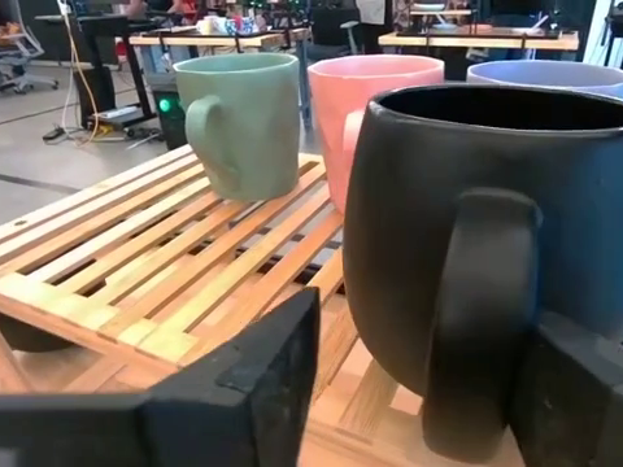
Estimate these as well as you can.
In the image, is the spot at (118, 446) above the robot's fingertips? No.
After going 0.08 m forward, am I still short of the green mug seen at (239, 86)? yes
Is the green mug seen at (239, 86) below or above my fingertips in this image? In the image, the green mug seen at (239, 86) is above the fingertips.
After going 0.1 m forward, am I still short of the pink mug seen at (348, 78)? yes
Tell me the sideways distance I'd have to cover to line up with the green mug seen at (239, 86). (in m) Roughly 0.093 m left.
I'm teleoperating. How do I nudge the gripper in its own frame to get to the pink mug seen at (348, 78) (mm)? Go 20 mm left, 55 mm up and 157 mm forward.
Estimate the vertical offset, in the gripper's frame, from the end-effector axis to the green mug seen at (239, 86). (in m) It's 0.050 m up.
